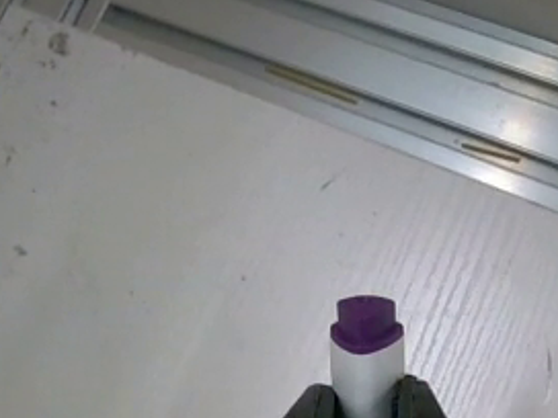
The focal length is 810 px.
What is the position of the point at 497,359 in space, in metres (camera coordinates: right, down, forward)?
(0.075, 0.052, 0.271)

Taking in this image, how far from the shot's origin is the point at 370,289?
292 mm

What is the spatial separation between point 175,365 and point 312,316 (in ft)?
0.181

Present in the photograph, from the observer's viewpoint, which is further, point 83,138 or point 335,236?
point 83,138

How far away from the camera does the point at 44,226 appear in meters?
0.341

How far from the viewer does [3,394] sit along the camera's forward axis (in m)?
0.325

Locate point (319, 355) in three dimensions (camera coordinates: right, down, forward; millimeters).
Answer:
(14, 53, 291)

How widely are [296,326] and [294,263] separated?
0.079ft

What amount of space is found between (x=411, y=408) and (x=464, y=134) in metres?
0.212

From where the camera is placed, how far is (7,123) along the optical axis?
362mm

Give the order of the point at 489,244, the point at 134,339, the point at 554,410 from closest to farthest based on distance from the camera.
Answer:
the point at 554,410 < the point at 489,244 < the point at 134,339

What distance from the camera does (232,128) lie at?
32.9cm

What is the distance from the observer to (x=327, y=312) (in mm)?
295

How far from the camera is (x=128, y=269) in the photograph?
0.324 meters

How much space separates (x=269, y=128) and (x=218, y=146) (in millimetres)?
22

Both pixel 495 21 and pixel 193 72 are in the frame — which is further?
pixel 193 72

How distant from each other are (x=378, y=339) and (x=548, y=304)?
15.8 cm

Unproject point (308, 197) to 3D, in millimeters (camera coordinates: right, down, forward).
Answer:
(12, -4, 310)

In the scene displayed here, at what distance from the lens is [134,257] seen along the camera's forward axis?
1.066ft

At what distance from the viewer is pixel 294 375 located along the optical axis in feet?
0.956

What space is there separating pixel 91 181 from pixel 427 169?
135mm

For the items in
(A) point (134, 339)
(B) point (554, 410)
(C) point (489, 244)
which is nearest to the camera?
(B) point (554, 410)

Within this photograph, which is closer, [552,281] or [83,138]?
[552,281]
